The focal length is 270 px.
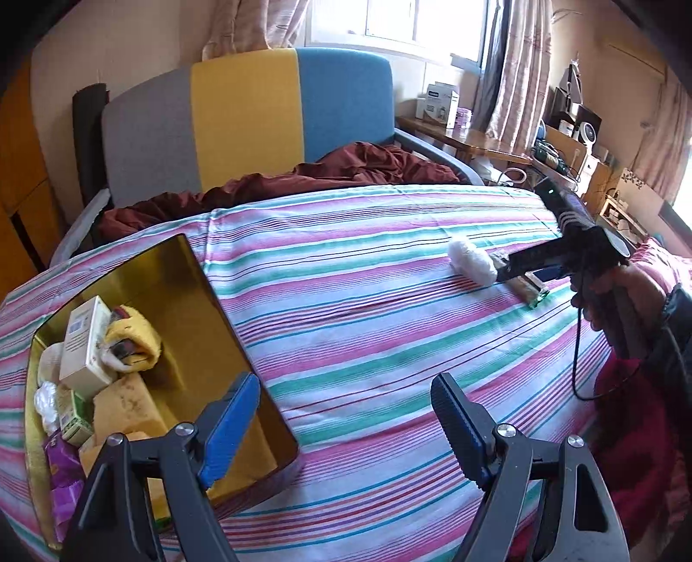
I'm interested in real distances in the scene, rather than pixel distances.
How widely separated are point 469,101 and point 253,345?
1783 mm

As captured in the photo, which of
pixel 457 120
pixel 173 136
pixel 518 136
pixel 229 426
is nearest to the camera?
pixel 229 426

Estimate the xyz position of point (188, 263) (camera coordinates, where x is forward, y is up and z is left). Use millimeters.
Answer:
(289, 48, 195)

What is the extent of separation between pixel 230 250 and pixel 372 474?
314 millimetres

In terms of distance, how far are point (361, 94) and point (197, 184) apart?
0.68 m

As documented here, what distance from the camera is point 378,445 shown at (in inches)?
7.04

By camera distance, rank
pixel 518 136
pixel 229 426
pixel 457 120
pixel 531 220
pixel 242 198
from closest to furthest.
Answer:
pixel 229 426, pixel 242 198, pixel 531 220, pixel 457 120, pixel 518 136

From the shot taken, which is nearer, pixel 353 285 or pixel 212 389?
pixel 212 389

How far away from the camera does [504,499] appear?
0.137 feet

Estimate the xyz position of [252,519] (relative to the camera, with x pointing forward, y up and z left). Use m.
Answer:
(0.134, -0.155, 0.065)

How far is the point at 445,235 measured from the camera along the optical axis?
0.39 m

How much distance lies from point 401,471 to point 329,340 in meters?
0.13

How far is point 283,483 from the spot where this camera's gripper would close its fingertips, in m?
0.09

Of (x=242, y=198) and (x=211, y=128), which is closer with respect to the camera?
(x=242, y=198)

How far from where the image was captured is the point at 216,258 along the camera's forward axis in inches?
12.58

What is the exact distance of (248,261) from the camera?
31.4 centimetres

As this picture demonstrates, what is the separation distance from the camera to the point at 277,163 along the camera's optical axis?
2.724 feet

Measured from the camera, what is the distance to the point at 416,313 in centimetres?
27.5

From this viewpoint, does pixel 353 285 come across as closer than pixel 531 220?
Yes

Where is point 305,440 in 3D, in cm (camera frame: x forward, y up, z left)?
(17.9, -10.4, 2.9)

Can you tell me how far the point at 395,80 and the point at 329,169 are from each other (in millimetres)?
964

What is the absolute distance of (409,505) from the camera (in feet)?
0.48

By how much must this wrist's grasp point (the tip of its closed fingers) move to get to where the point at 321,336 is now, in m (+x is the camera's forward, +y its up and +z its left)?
(0.116, 0.003, 0.021)

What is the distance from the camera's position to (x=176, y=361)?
21.7cm

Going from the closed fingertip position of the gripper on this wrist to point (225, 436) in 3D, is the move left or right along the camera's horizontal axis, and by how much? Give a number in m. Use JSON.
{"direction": "left", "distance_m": 0.040}

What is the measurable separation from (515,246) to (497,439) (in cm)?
43.3

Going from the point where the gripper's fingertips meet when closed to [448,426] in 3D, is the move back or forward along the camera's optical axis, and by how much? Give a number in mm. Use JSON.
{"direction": "back", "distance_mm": 43}
